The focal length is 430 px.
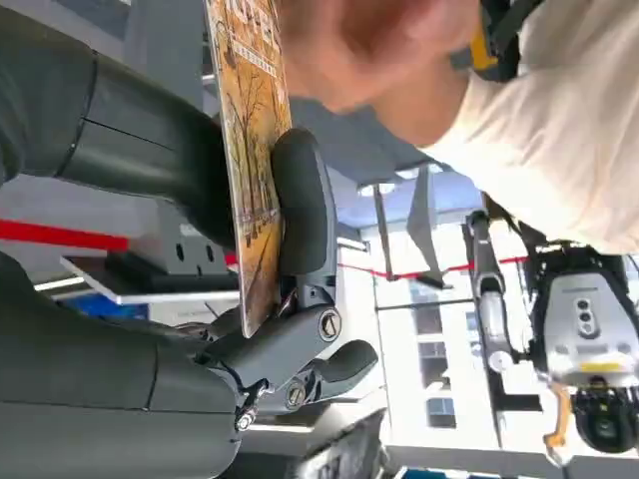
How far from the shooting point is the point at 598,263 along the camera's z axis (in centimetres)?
162.6

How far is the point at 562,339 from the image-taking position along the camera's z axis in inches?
61.78

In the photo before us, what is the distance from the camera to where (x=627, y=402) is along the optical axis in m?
1.606

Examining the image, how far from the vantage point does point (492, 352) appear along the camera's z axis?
5.598 ft

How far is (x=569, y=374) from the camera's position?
1.556m

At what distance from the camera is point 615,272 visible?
1.598 meters

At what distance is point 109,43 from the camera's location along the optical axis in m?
1.608
